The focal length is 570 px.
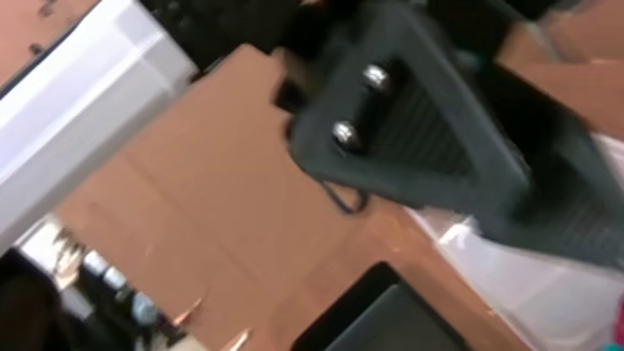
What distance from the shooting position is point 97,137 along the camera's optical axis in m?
0.279

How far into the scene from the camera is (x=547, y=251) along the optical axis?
8.38 inches

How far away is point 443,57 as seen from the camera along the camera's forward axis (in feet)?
0.547

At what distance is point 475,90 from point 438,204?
34 mm

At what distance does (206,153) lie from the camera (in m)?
0.904

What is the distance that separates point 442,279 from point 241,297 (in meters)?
0.387

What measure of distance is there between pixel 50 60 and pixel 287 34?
0.111 metres

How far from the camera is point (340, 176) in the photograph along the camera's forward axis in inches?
7.25

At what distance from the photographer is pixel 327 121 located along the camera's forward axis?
193 millimetres

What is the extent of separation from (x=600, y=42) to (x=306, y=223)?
53.0 cm

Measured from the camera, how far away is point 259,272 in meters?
0.968

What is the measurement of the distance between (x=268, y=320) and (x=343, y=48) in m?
0.831

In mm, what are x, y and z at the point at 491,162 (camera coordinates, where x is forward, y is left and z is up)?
(151, -47, 3)

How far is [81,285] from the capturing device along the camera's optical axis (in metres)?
2.847

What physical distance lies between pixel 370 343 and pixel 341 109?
1.919 ft

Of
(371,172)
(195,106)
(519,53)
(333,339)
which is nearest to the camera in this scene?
(371,172)

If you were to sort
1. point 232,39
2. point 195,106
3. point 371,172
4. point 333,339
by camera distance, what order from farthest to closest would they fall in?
point 195,106 > point 333,339 > point 232,39 > point 371,172

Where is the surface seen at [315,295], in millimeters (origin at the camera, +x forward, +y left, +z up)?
(923, -6, -197)

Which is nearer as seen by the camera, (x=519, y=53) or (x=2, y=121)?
(x=2, y=121)

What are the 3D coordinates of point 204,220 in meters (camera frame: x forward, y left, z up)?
(0.929, 0.174, -0.074)

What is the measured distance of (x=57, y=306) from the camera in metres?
0.365

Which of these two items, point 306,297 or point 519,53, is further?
point 519,53

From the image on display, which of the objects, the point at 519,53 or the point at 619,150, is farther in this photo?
the point at 519,53
